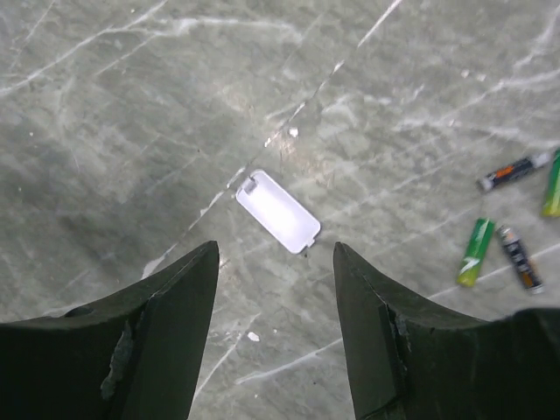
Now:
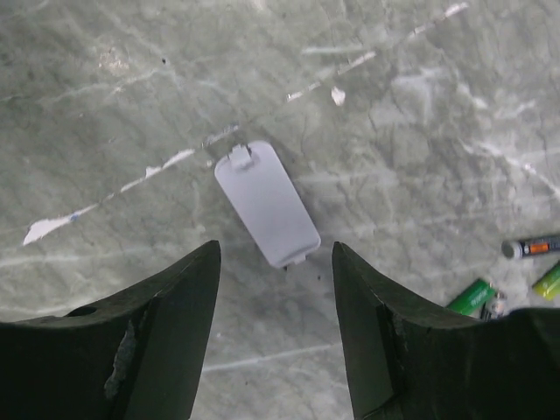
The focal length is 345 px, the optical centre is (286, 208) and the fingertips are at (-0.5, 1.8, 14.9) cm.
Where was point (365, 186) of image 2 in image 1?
[335, 177]
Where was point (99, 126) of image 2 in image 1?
[173, 195]
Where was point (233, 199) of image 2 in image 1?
[253, 213]
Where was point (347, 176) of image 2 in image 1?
[320, 175]
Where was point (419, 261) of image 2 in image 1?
[410, 220]
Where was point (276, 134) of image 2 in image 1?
[267, 165]
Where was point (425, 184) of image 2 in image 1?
[378, 161]
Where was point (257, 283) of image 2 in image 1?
[290, 274]
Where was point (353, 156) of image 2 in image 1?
[319, 161]
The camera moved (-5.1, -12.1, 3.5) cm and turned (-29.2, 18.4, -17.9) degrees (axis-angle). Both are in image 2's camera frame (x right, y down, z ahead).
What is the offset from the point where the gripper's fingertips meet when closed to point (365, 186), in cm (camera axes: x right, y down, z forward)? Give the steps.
Match in image 1: (335, 177)
Lens distortion: small
With the camera's turn undone = (335, 177) rotated by (29.2, -18.4, 17.9) degrees = (262, -24)
Disparity in y = -24 - 186 = -210 px
Pixels from centre = -24 - 208 = -232 px
Depth = (focal length * move down - pixels from centre * move ahead) / disparity = (345 * (-12.1) - (-232) * 3.5) / (-210) = (-4174.5 - (-812)) / (-210) = -3362.5 / (-210) = 16.0 cm
Right of the camera = (x - centre x) * depth / focal length = (365 - 286) * 16.0 / 345 = 3.7 cm
Down from the camera = (y - centre y) * depth / focal length = (186 - 208) * 16.0 / 345 = -1.0 cm
Offset = (right, down, depth) - fingertips = (3.7, -1.0, 16.0) - (-0.5, 1.8, 14.9) = (4.2, -2.8, 1.1) cm
Between the fingers? no
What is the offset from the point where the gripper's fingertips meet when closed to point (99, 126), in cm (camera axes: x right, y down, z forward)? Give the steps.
Match in image 1: (173, 195)
Lens distortion: small
With the camera's turn undone = (173, 195) rotated by (29.2, -18.4, 17.9) degrees = (34, -103)
Disparity in y = -103 - 126 = -229 px
Pixels from centre = -103 - 208 = -311 px
Depth = (focal length * move down - pixels from centre * move ahead) / disparity = (345 * (-12.1) - (-311) * 3.5) / (-229) = (-4174.5 - (-1088.5)) / (-229) = -3086 / (-229) = 13.5 cm
Right of the camera = (x - centre x) * depth / focal length = (99 - 286) * 13.5 / 345 = -7.3 cm
Down from the camera = (y - centre y) * depth / focal length = (126 - 208) * 13.5 / 345 = -3.2 cm
Offset = (right, down, depth) - fingertips = (-7.3, -3.2, 13.5) - (-0.5, 1.8, 14.9) = (-6.8, -5.0, -1.4) cm
Between the fingers? no
